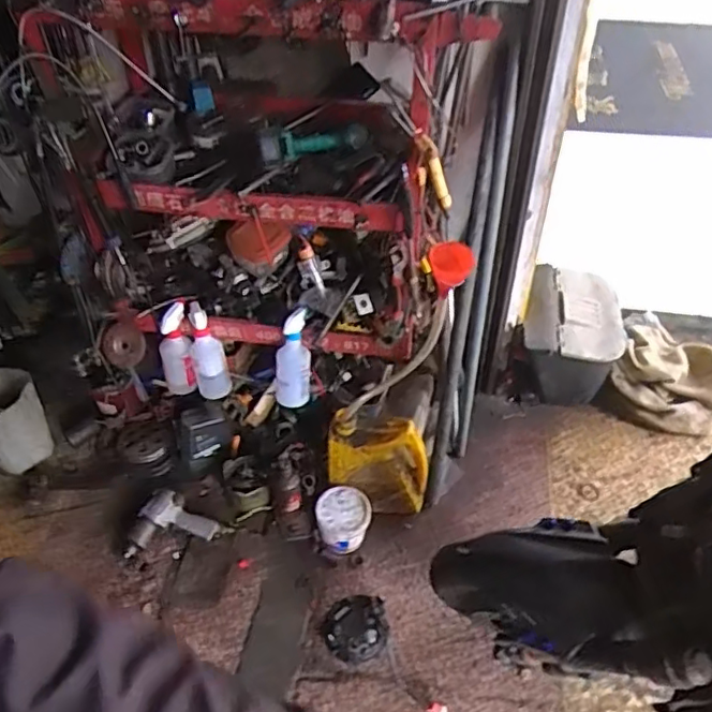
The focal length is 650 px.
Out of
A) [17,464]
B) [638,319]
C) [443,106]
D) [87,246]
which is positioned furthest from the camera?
[638,319]

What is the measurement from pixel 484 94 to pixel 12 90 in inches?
34.07

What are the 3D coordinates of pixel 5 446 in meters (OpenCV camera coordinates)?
(-0.868, 0.224, 1.615)

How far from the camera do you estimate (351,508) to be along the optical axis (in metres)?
1.461

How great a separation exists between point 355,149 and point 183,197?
1.137 ft

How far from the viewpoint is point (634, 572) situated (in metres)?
0.990

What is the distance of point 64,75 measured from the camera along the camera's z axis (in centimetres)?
108.0

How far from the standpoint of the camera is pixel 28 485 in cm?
164.7

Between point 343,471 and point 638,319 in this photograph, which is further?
point 638,319

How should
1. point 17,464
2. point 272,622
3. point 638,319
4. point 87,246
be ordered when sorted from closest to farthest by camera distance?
point 87,246 → point 272,622 → point 17,464 → point 638,319

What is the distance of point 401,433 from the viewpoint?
4.534ft

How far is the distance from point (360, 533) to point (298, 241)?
657 millimetres

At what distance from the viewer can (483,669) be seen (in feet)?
4.390

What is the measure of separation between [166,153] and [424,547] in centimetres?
100.9

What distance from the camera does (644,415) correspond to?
176.6 cm

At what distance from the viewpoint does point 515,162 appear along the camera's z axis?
137.3 cm

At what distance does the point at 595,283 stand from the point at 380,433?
94.9cm

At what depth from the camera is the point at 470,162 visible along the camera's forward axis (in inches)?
53.89

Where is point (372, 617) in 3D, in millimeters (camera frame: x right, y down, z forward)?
(33, 522, 1311)

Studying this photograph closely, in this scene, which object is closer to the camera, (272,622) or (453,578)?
(453,578)

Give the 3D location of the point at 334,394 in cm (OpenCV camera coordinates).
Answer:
(-5.4, 9.3, 160.4)

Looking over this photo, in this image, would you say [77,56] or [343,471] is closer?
[77,56]

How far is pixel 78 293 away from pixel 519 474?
1129 mm
